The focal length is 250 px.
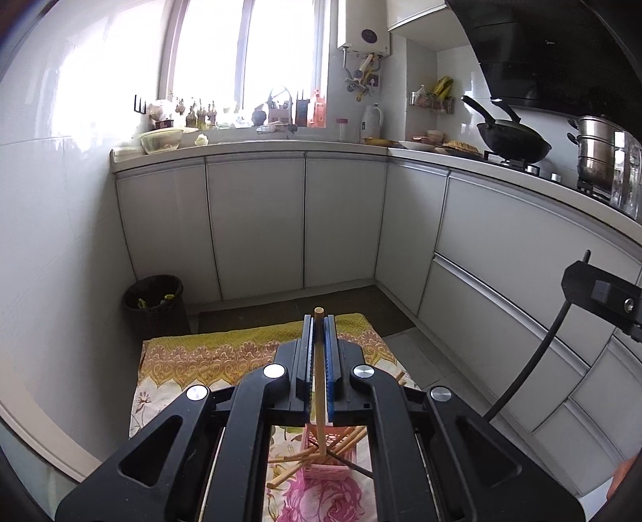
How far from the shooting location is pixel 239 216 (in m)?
0.955

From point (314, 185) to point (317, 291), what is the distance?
1.783 ft

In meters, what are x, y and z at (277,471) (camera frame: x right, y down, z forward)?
(-0.073, 0.346, 0.298)

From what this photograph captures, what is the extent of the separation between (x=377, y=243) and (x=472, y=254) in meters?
0.589

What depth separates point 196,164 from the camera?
0.801m

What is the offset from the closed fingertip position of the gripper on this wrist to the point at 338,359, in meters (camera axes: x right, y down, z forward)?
(0.007, 0.002, -0.043)

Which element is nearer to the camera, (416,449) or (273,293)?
(416,449)

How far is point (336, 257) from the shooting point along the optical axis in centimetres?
121.2

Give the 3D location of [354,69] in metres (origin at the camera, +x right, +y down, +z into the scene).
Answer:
(0.217, -1.254, 1.239)

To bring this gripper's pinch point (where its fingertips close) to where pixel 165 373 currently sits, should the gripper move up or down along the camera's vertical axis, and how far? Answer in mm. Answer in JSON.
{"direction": "down", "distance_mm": 215}

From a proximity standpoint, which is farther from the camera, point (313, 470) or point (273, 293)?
point (273, 293)

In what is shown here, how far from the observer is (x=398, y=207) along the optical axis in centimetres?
106.6

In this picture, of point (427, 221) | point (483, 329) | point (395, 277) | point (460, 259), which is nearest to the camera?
point (483, 329)

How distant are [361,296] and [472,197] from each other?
0.816 metres

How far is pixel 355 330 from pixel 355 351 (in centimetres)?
55.6

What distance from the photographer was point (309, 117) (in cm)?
137.9

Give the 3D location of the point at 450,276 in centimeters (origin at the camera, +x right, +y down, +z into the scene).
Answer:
(47.6, 5.1, 82.1)

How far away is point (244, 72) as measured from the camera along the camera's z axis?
46.64 inches

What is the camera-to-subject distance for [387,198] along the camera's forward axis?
3.737 ft

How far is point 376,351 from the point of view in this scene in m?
0.565

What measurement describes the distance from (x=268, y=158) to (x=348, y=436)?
36.50 inches

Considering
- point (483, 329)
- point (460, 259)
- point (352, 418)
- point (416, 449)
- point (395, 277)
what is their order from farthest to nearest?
point (395, 277), point (460, 259), point (483, 329), point (352, 418), point (416, 449)

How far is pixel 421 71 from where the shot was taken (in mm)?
1112

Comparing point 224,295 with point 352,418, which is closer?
point 352,418

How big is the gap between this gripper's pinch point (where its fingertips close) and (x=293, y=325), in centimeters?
51.9

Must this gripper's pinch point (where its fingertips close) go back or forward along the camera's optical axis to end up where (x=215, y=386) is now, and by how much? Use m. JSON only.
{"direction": "forward", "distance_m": 0.305}

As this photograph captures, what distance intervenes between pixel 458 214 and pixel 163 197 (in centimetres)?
109.1
